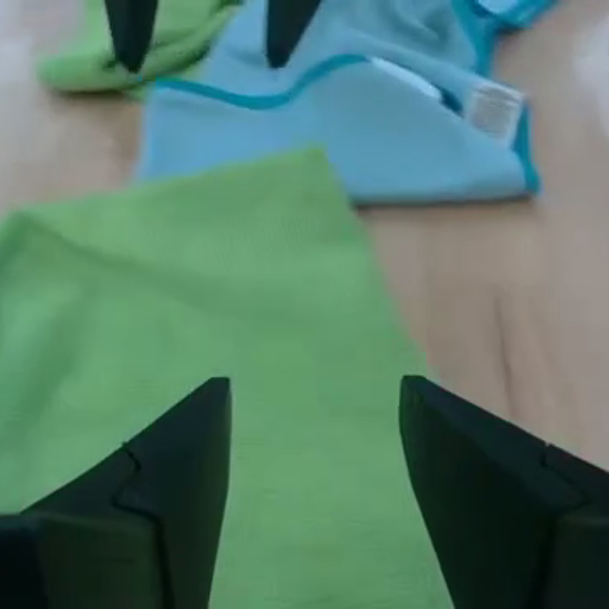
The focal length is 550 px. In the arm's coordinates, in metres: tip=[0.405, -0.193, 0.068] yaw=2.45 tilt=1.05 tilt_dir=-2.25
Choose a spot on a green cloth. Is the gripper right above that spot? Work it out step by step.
Green cloth: pixel (175, 281)
Going straight down, the gripper lands at: (308, 528)
Gap right in the image: about -0.052 m
Gap up in the image: about 0.102 m
Image right, in the arm's axes = (cos(yaw), sin(yaw)) = (cos(2.45), sin(2.45)) = (-0.770, 0.638)
Image up, in the arm's axes = (-sin(yaw), cos(yaw)) = (-0.638, -0.770)
Move = gap right * image right + gap up * image up = -0.052 * (-0.770, 0.638) + 0.102 * (-0.638, -0.770) = (-0.025, -0.112) m
Goal = tip + move = (0.405, -0.193) + (-0.025, -0.112) = (0.380, -0.305) m
Length of the move = sqrt((-0.025)^2 + (-0.112)^2) = 0.115 m
Lined up (within 0.02 m)? 0.115 >= 0.02, so no
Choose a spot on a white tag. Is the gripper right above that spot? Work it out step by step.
White tag: pixel (494, 104)
Going straight down, the gripper lands at: (308, 528)
Gap right in the image: about 0.095 m
Gap up in the image: about 0.184 m
Image right, in the arm's axes = (cos(yaw), sin(yaw)) = (cos(2.45), sin(2.45)) = (-0.770, 0.638)
Image up, in the arm's axes = (-sin(yaw), cos(yaw)) = (-0.638, -0.770)
Move = gap right * image right + gap up * image up = 0.095 * (-0.770, 0.638) + 0.184 * (-0.638, -0.770) = (-0.191, -0.081) m
Goal = tip + move = (0.405, -0.193) + (-0.191, -0.081) = (0.214, -0.274) m
Length of the move = sqrt((-0.191)^2 + (-0.081)^2) = 0.207 m
Lined up (within 0.02 m)? 0.207 >= 0.02, so no
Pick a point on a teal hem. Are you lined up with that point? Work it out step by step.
Teal hem: pixel (254, 102)
Going straight down, the gripper lands at: (308, 528)
Gap right in the image: about -0.019 m
Gap up in the image: about 0.219 m
Image right, in the arm's axes = (cos(yaw), sin(yaw)) = (cos(2.45), sin(2.45)) = (-0.770, 0.638)
Image up, in the arm's axes = (-sin(yaw), cos(yaw)) = (-0.638, -0.770)
Move = gap right * image right + gap up * image up = -0.019 * (-0.770, 0.638) + 0.219 * (-0.638, -0.770) = (-0.125, -0.181) m
Goal = tip + move = (0.405, -0.193) + (-0.125, -0.181) = (0.280, -0.374) m
Length of the move = sqrt((-0.125)^2 + (-0.181)^2) = 0.220 m
Lined up (within 0.02 m)? 0.220 >= 0.02, so no
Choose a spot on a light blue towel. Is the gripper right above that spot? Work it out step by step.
Light blue towel: pixel (411, 154)
Going straight down, the gripper lands at: (308, 528)
Gap right in the image: about 0.055 m
Gap up in the image: about 0.162 m
Image right, in the arm's axes = (cos(yaw), sin(yaw)) = (cos(2.45), sin(2.45)) = (-0.770, 0.638)
Image up, in the arm's axes = (-sin(yaw), cos(yaw)) = (-0.638, -0.770)
Move = gap right * image right + gap up * image up = 0.055 * (-0.770, 0.638) + 0.162 * (-0.638, -0.770) = (-0.146, -0.090) m
Goal = tip + move = (0.405, -0.193) + (-0.146, -0.090) = (0.259, -0.283) m
Length of the move = sqrt((-0.146)^2 + (-0.090)^2) = 0.172 m
Lined up (within 0.02 m)? 0.172 >= 0.02, so no
